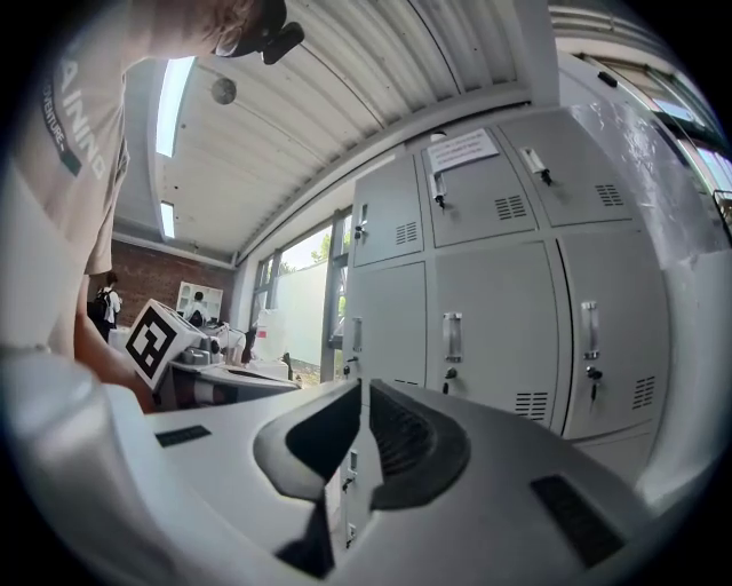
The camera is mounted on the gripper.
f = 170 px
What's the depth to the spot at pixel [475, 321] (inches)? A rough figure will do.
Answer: Its depth is about 13 inches.
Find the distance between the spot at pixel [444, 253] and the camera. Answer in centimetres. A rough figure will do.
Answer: The camera is 42 centimetres from the spot at pixel [444, 253].
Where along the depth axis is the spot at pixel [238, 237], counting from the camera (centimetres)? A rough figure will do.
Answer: 314 centimetres or so.
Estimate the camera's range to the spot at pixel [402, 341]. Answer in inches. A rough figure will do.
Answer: It's about 17 inches away.
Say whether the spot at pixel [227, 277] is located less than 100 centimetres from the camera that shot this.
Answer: no
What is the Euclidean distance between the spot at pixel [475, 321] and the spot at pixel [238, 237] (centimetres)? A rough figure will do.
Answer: Best guess: 433 centimetres.
